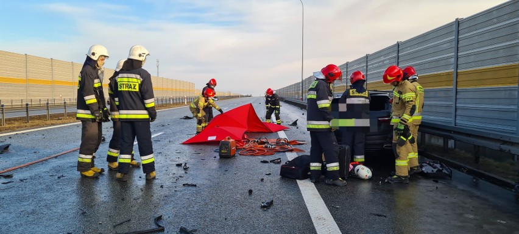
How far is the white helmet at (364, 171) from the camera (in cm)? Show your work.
Endpoints: (353, 172), (371, 172)
Actual size: about 31.4 cm
Size in pixels = 371 - 353 = 18 px
Focal length: about 330 px
Distance from the camera = focal length * actual size / size in pixels = 330 * 31.4 / 18 = 575.7 cm
